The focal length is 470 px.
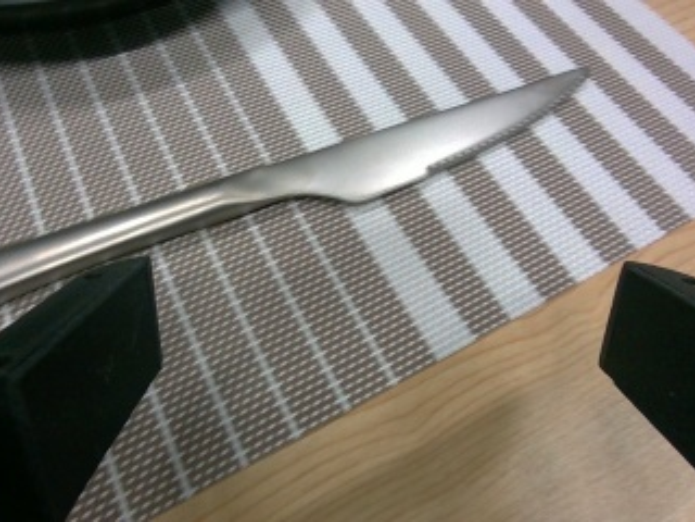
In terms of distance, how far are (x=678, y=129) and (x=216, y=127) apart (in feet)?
0.492

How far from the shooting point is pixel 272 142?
14.3cm

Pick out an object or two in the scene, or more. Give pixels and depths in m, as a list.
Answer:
- knife (235, 196): 0.127 m

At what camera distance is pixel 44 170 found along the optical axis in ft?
0.440

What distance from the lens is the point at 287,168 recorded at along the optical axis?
133mm

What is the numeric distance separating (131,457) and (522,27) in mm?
186

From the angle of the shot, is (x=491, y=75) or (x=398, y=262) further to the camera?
(x=491, y=75)

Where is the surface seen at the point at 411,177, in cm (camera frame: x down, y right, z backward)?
(-2.4, 1.8, -13.7)

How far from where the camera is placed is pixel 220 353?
0.114m

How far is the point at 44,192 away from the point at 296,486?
10.5 centimetres

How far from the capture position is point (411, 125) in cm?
14.4

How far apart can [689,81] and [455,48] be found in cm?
8.3

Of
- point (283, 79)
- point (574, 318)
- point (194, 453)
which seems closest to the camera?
point (194, 453)

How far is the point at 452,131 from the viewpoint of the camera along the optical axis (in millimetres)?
144

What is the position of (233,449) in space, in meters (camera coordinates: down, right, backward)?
(0.042, -0.025, -0.105)

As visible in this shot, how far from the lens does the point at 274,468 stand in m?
0.103

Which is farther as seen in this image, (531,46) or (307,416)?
(531,46)

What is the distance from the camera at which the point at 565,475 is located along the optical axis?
0.351 feet
